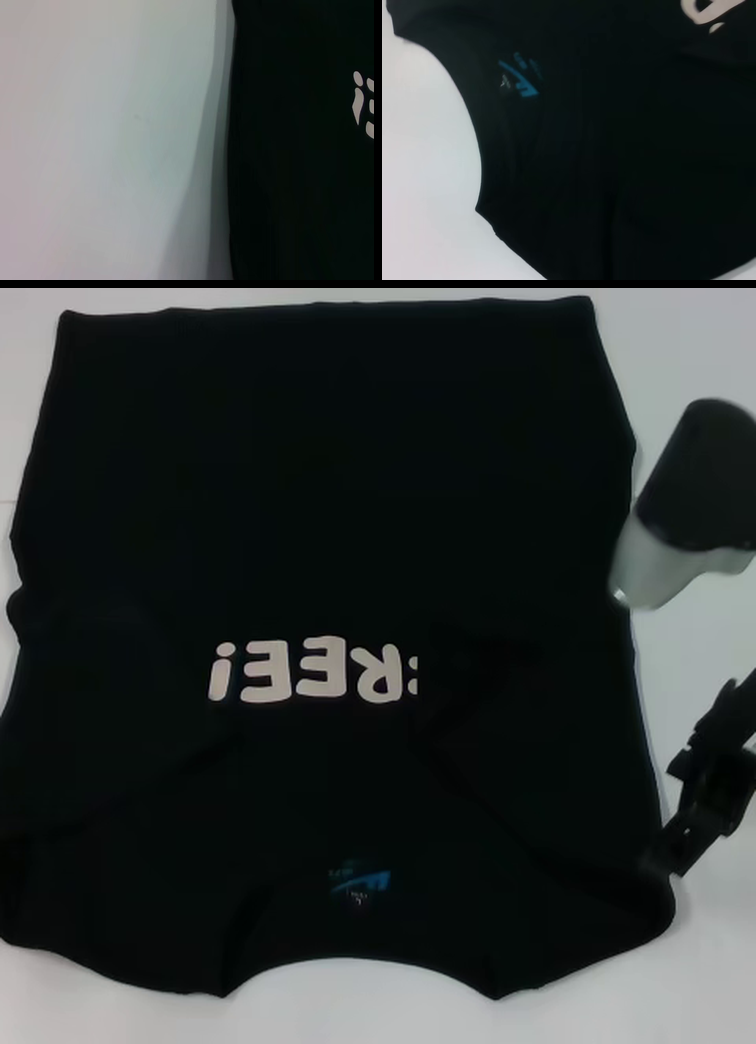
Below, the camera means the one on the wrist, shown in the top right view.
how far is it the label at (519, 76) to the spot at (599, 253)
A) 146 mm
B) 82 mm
A) 146 mm
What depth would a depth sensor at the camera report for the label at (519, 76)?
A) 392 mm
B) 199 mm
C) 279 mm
C) 279 mm
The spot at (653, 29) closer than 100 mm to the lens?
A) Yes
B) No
B) No
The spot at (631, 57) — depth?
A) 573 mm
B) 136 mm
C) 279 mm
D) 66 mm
C) 279 mm
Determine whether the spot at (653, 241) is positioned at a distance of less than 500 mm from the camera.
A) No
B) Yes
B) Yes
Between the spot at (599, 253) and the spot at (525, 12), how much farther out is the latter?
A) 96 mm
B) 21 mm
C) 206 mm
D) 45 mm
D) 45 mm
